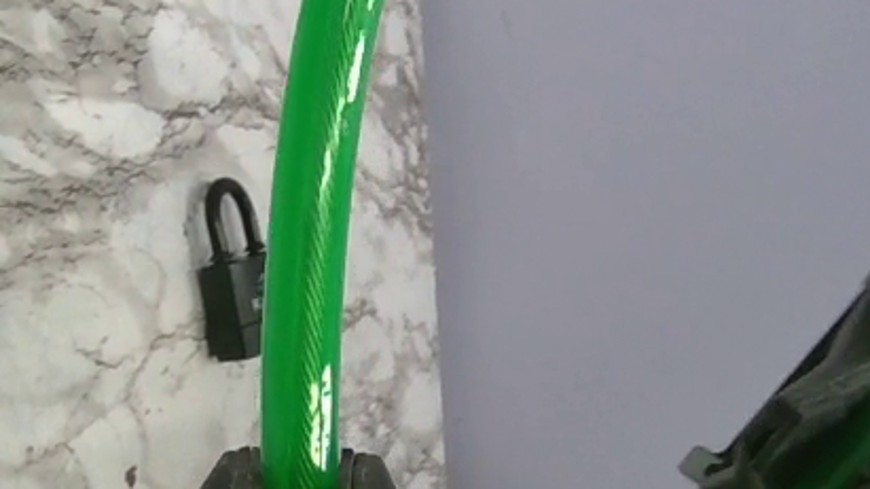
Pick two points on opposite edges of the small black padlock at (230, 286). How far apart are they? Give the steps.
Physical size ≈ 9.2 cm
Opposite edges: (227, 361), (235, 181)
Size in pixels = sqrt((235 - 227)^2 + (361 - 181)^2) = 180 px
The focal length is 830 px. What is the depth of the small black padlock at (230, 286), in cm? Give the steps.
Depth = focal length * physical size / size in pixels = 830 * 9.2 / 180 = 42.4 cm
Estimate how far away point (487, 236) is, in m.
0.77
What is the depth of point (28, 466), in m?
0.30
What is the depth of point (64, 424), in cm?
32.2
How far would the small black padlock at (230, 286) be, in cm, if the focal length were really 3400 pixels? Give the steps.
Depth = focal length * physical size / size in pixels = 3400 * 9.2 / 180 = 173.8 cm
